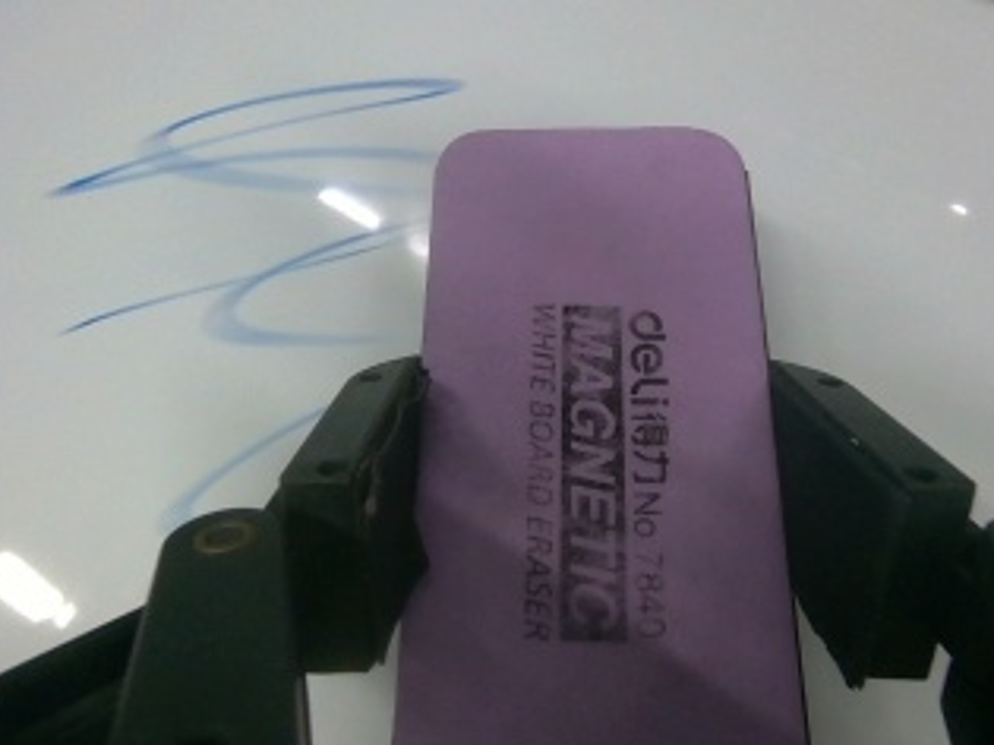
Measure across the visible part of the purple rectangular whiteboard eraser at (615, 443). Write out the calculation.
Actual size ~ 4.4 cm
Edge pixels: (424, 443), (771, 443)
Apparent size = 771 - 424 = 347 px
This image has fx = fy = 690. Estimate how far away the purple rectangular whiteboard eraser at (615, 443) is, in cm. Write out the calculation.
Depth = focal length * actual size / apparent size = 690 * 4.4 / 347 = 8.7 cm
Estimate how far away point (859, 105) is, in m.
0.15
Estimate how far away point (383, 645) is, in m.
0.07
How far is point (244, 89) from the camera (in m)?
0.15
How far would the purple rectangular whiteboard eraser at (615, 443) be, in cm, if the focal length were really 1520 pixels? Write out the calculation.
Depth = focal length * actual size / apparent size = 1520 * 4.4 / 347 = 19.3 cm
